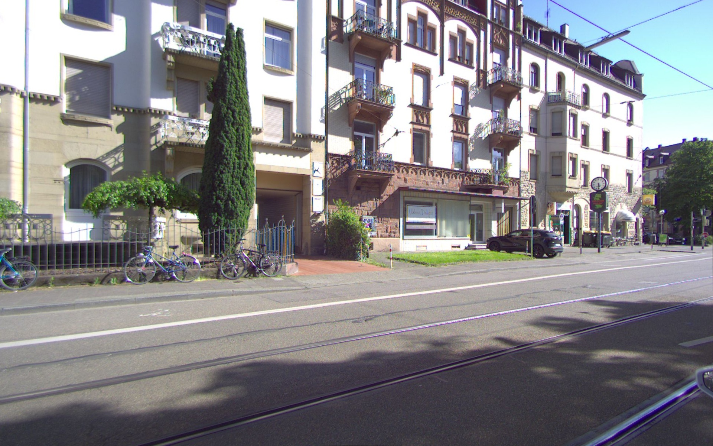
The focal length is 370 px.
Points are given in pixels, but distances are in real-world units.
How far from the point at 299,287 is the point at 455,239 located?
54.3 feet

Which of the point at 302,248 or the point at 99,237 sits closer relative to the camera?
the point at 99,237

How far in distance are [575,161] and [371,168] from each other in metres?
19.7

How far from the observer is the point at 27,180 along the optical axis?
1275 cm

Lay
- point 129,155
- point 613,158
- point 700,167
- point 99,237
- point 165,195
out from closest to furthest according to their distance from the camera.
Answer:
1. point 165,195
2. point 99,237
3. point 129,155
4. point 613,158
5. point 700,167

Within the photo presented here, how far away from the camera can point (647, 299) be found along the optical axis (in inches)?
310

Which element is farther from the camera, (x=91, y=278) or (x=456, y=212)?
(x=456, y=212)

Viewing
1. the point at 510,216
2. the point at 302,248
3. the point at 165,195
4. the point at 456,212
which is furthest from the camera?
the point at 510,216

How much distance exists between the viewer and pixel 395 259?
1574cm

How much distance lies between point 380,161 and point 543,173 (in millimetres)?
16143

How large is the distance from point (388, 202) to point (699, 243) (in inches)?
1425

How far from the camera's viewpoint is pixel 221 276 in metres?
10.3

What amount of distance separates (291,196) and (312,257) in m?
6.97

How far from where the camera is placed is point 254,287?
9119 mm

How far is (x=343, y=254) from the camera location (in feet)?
55.5

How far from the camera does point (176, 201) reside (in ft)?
36.6

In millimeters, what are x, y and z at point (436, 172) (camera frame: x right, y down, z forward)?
(4913, -3235, 23208)

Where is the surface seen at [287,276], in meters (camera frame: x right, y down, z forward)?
(-2.14, 1.46, 10.97)

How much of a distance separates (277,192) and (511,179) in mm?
17193

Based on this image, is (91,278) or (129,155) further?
(129,155)

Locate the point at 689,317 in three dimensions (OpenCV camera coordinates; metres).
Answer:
(5.62, 1.51, 6.23)

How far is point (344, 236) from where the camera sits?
55.5ft

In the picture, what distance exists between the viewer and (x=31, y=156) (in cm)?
1284
